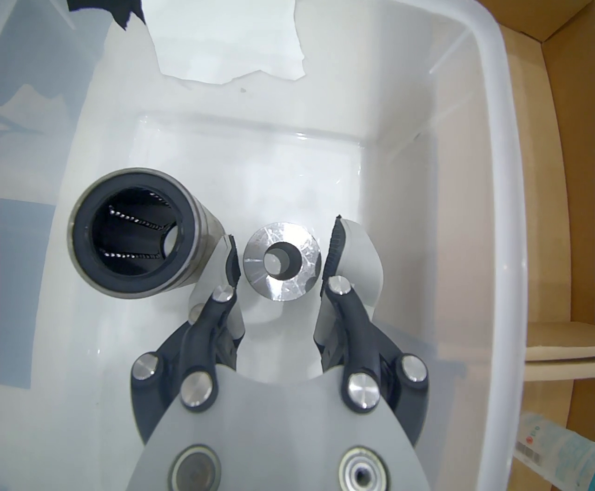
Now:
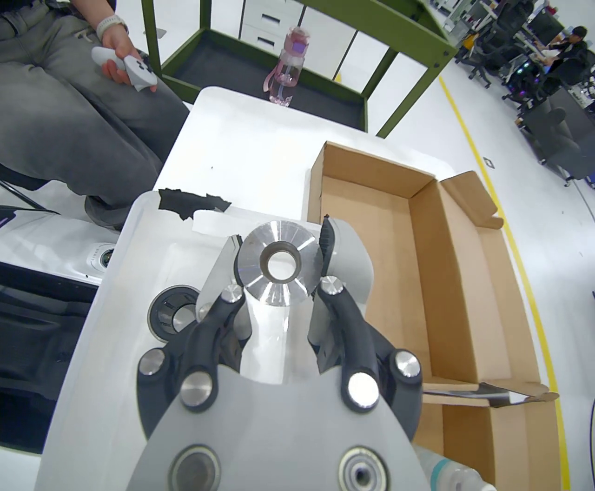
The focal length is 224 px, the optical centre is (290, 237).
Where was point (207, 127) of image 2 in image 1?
out of view
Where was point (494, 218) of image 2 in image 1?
out of view
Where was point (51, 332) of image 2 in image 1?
hidden
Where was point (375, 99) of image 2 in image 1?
out of view
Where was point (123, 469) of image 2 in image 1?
[123, 458]
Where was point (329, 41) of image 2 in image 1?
out of view
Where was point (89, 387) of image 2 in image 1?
[52, 350]
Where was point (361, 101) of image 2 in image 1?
out of view
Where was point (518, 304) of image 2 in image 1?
out of view
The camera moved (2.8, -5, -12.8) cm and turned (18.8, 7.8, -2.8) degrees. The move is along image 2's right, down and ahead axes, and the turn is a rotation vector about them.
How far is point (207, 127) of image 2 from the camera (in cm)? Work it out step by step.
Same point in image 1: out of view, so can't triangulate
Depth by eye ≈ 38.9 cm
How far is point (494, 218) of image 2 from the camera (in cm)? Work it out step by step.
Same point in image 1: out of view, so can't triangulate
Depth by eye ≈ 45.5 cm
